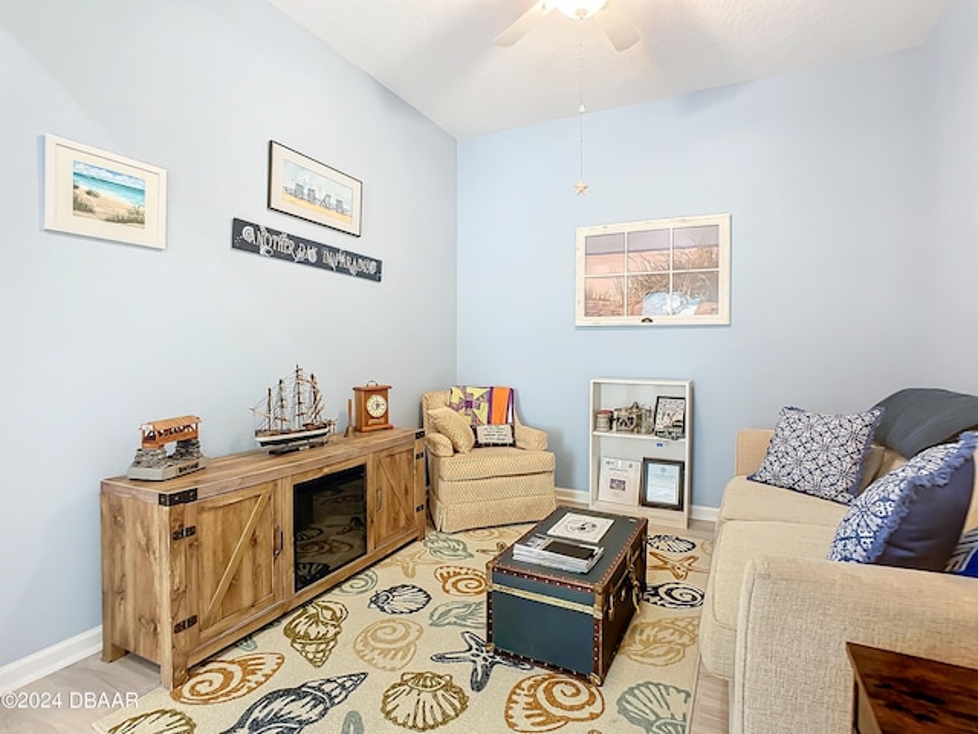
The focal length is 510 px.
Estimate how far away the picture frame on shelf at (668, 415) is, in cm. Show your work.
Endpoints: (674, 396), (674, 440)
Physical size ≈ 29.8 cm
Size in the image = 440 - 396 = 44 px
Distance = focal length * physical size / size in the image = 510 * 29.8 / 44 = 345.4 cm
